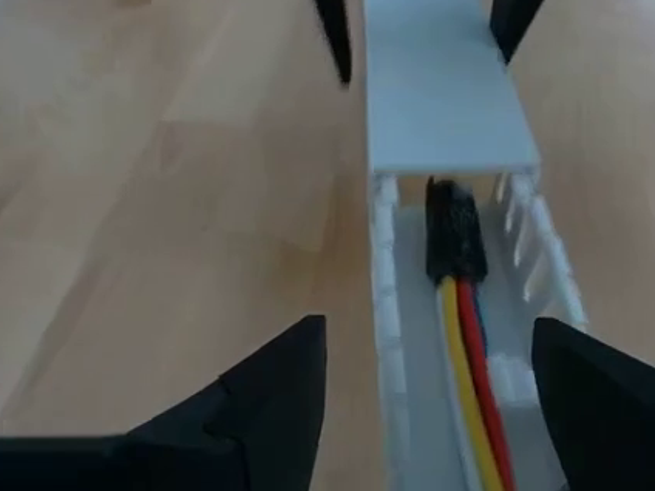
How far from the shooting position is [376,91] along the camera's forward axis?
168mm

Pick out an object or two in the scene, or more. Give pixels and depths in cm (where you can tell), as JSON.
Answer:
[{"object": "channel", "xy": [390, 306]}, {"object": "strip", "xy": [434, 84], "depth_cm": 16.9}, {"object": "cables", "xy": [476, 363]}]

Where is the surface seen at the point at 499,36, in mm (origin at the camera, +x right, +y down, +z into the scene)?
(65, -79, 185)

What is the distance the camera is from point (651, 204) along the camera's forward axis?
0.633 feet

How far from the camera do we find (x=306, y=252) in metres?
0.190

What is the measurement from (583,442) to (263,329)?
0.114 metres

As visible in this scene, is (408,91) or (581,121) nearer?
(408,91)

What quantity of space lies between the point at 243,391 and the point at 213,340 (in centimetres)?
10.3

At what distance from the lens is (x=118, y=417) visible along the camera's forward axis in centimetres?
15.9

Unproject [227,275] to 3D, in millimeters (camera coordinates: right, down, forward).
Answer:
(-36, 11, 187)

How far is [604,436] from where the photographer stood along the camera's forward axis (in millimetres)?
72

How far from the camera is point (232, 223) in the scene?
201 millimetres

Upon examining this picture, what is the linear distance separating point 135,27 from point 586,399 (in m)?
0.292

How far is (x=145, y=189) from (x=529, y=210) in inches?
5.97

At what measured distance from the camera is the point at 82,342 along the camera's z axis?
0.575 ft

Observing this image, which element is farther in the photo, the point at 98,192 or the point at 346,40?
the point at 98,192

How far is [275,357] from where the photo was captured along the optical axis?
0.277 ft

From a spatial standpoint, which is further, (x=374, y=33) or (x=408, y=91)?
(x=374, y=33)
